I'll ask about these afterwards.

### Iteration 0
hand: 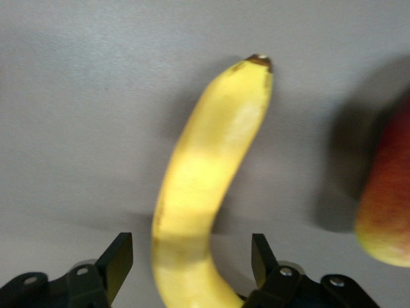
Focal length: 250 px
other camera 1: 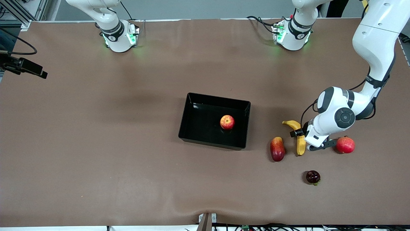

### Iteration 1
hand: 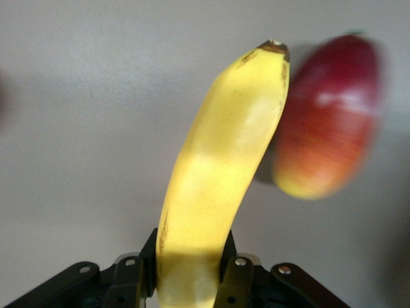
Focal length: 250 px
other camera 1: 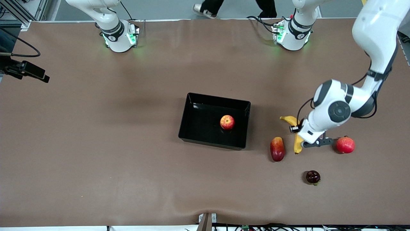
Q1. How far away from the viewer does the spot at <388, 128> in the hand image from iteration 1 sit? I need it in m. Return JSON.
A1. {"answer_m": 0.213}

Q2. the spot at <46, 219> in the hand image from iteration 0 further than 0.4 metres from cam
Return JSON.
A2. {"answer": false}


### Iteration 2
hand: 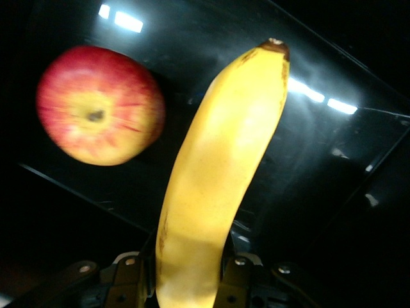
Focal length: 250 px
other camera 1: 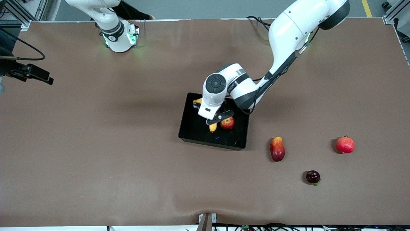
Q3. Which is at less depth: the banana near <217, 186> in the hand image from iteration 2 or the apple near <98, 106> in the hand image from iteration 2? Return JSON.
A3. {"answer": "banana"}

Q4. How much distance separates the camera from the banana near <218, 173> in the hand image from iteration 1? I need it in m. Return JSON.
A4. {"answer_m": 0.112}

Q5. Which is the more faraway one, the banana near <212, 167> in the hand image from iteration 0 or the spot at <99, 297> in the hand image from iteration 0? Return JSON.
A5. {"answer": "banana near <212, 167> in the hand image from iteration 0"}

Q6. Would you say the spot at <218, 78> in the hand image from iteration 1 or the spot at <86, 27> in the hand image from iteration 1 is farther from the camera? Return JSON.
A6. {"answer": "spot at <86, 27> in the hand image from iteration 1"}

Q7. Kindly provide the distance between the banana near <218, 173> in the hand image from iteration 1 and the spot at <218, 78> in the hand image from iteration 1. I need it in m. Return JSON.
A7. {"answer_m": 0.044}

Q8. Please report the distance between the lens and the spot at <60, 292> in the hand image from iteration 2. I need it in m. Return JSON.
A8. {"answer_m": 0.093}

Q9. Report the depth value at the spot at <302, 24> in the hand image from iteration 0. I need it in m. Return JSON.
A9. {"answer_m": 0.144}

